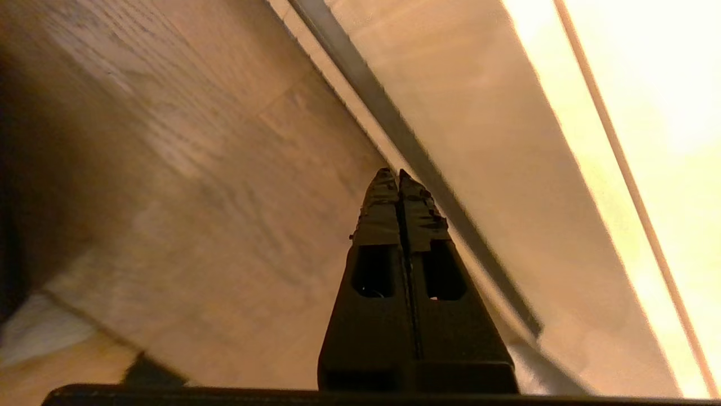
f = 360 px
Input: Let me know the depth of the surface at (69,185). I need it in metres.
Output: about 0.45 m
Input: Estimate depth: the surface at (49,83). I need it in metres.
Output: about 0.42 m
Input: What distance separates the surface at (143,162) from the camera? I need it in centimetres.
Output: about 47 cm
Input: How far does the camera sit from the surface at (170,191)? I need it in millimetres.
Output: about 491 mm
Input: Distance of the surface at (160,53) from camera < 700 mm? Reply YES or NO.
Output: YES
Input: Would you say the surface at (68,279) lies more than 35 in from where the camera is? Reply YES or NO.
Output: NO
